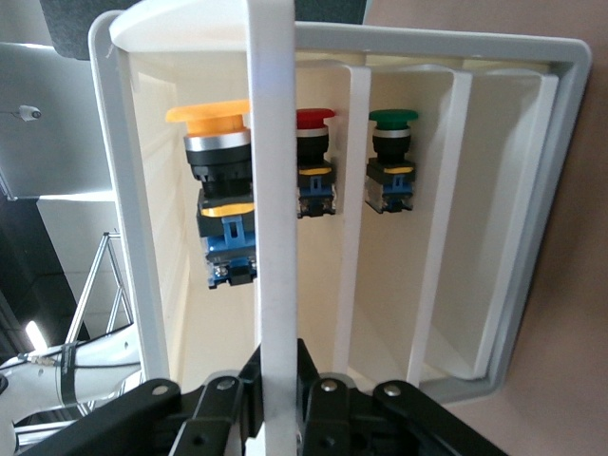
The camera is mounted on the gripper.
Camera-to-spot at (569, 23) range? Answer: 24.9 centimeters.
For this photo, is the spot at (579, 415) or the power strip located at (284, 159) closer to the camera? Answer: No power strip in view.
Locate a button with one point. Answer: (221, 199)
depth from camera for the strip located at (275, 238) Answer: 11.8 centimeters.
At what distance from the camera does the spot at (274, 412) appear? Answer: 13.2 centimeters.
